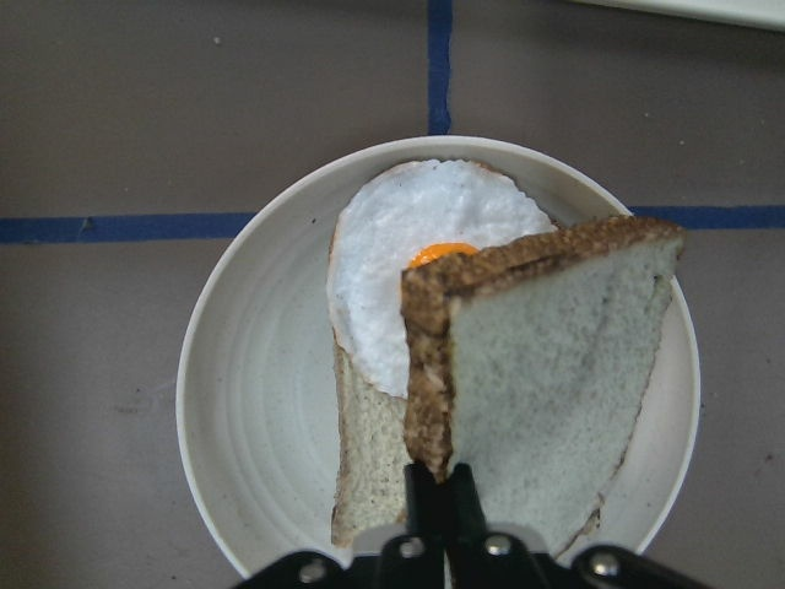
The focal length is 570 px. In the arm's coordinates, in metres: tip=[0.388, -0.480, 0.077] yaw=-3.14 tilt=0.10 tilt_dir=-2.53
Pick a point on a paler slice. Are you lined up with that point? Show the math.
Paler slice: pixel (362, 480)
Going straight down, the gripper lands at: (414, 440)
Offset right in the picture: about -0.020 m
Offset up in the picture: about -0.015 m
Picture right, in the arm's axes = (cos(yaw), sin(yaw)) = (cos(-3.14), sin(-3.14)) = (-1.000, -0.002)
Picture up, in the arm's axes = (-sin(yaw), cos(yaw)) = (0.002, -1.000)
Move = offset right * picture right + offset up * picture up = -0.020 * (-1.000, -0.002) + (-0.015) * (0.002, -1.000) = (0.020, 0.015) m
Goal = tip + move = (0.388, -0.480) + (0.020, 0.015) = (0.408, -0.465) m
Distance to move = sqrt(0.020^2 + 0.015^2) = 0.025 m
Lined up (within 0.02 m)? 0.025 >= 0.02, so no
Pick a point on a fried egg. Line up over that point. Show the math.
Fried egg: pixel (417, 232)
Going straight down, the gripper lands at: (414, 440)
Offset right in the picture: about 0.001 m
Offset up in the picture: about 0.080 m
Picture right, in the arm's axes = (cos(yaw), sin(yaw)) = (cos(-3.14), sin(-3.14)) = (-1.000, -0.002)
Picture up, in the arm's axes = (-sin(yaw), cos(yaw)) = (0.002, -1.000)
Move = offset right * picture right + offset up * picture up = 0.001 * (-1.000, -0.002) + 0.080 * (0.002, -1.000) = (-0.001, -0.080) m
Goal = tip + move = (0.388, -0.480) + (-0.001, -0.080) = (0.387, -0.560) m
Distance to move = sqrt((-0.001)^2 + (-0.080)^2) = 0.080 m
Lined up already (within 0.02 m)? 0.080 >= 0.02, so no
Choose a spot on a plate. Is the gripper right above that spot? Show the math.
Plate: pixel (234, 406)
Going straight down, the gripper lands at: (414, 440)
Offset right in the picture: about -0.069 m
Offset up in the picture: about 0.015 m
Picture right, in the arm's axes = (cos(yaw), sin(yaw)) = (cos(-3.14), sin(-3.14)) = (-1.000, -0.002)
Picture up, in the arm's axes = (-sin(yaw), cos(yaw)) = (0.002, -1.000)
Move = offset right * picture right + offset up * picture up = -0.069 * (-1.000, -0.002) + 0.015 * (0.002, -1.000) = (0.069, -0.015) m
Goal = tip + move = (0.388, -0.480) + (0.069, -0.015) = (0.457, -0.495) m
Distance to move = sqrt(0.069^2 + (-0.015)^2) = 0.071 m
Lined up (within 0.02 m)? 0.071 >= 0.02, so no
